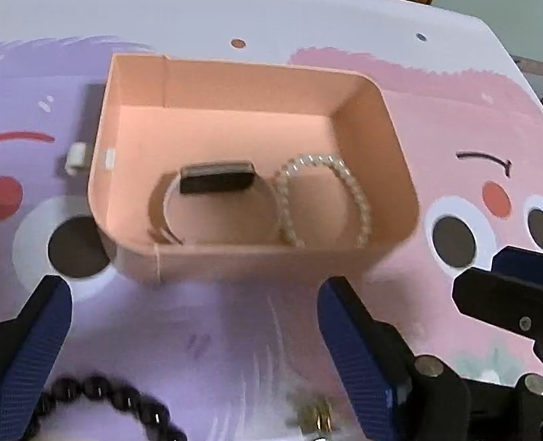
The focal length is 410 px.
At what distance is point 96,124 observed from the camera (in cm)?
25.3

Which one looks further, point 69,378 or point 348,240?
point 348,240

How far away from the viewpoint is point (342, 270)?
22.5 cm

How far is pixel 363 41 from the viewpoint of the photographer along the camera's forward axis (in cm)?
36.1

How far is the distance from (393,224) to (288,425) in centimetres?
12.8

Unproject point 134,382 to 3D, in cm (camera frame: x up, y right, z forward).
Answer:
(-8.4, -6.6, 18.8)

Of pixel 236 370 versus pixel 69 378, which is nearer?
pixel 69 378

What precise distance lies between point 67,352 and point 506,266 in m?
0.218

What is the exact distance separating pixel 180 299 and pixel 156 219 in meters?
0.050

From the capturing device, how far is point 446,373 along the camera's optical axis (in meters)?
0.078

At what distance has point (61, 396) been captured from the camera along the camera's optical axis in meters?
0.165

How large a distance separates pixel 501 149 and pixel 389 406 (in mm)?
338

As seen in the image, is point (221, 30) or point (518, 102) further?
point (518, 102)

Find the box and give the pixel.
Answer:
(384, 127)

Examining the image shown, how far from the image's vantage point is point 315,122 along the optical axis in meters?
0.292

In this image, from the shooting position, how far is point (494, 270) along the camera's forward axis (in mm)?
170

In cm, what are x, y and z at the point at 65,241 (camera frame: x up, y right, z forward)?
(-1.4, -11.7, 21.2)

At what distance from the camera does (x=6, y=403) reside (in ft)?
0.208
